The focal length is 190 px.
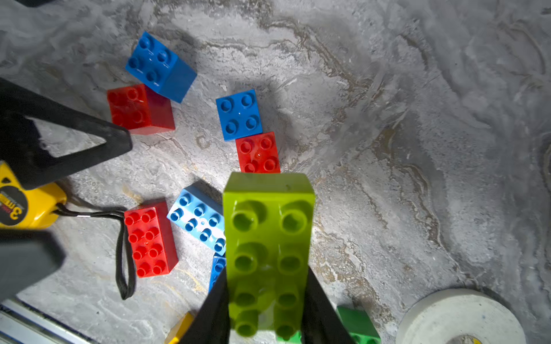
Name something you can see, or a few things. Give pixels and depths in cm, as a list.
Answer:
- lime-green oblong lego brick [268,238]: 7.0 cm

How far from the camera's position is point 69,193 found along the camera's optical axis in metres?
0.203

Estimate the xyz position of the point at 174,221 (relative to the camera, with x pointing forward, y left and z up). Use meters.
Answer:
(0.177, 0.085, -0.045)

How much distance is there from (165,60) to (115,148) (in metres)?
0.070

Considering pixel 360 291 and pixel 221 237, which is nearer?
pixel 221 237

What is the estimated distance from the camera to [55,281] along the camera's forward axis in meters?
0.214

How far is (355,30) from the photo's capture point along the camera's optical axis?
0.583 feet

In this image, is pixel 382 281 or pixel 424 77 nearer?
pixel 424 77

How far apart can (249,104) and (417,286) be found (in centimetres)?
23.9

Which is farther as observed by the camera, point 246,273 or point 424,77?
point 424,77

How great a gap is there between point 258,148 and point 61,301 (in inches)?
10.96

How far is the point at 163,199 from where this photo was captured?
0.200 meters

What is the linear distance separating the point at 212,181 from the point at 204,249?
2.72 inches

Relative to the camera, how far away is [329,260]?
0.201 m

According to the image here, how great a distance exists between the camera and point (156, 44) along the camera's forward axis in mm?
149

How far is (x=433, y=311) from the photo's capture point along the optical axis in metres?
0.192

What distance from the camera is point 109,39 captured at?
186 millimetres

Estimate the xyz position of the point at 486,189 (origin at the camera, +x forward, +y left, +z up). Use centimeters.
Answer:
(18.8, -21.4, -1.9)
